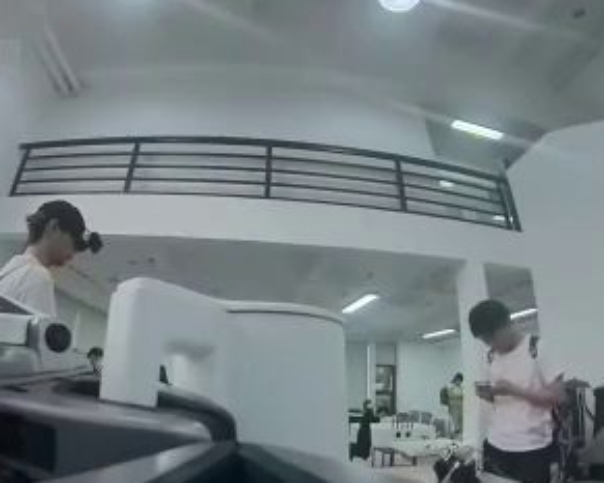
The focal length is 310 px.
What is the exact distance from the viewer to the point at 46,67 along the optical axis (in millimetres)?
3149

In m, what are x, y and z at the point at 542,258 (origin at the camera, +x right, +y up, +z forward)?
(2.425, -0.089, 2.851)

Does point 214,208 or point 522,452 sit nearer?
point 522,452

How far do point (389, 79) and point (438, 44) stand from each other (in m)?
0.80

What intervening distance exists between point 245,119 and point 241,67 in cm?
99.3

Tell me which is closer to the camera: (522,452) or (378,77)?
(522,452)

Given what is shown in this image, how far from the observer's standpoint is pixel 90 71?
3.57m

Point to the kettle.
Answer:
(260, 367)

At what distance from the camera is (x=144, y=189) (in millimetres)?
3042

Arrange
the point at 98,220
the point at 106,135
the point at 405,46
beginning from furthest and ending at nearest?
the point at 405,46 → the point at 106,135 → the point at 98,220

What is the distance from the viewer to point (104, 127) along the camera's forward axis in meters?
3.27

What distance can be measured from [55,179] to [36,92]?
1472 millimetres

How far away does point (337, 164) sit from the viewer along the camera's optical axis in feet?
11.33

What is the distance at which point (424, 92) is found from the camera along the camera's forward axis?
13.918 ft

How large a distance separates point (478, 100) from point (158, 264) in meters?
4.84

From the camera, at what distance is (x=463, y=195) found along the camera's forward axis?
3528 millimetres

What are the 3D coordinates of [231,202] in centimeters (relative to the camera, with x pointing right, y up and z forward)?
(-66.9, 38.9, 297.2)

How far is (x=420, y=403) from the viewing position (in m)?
4.37
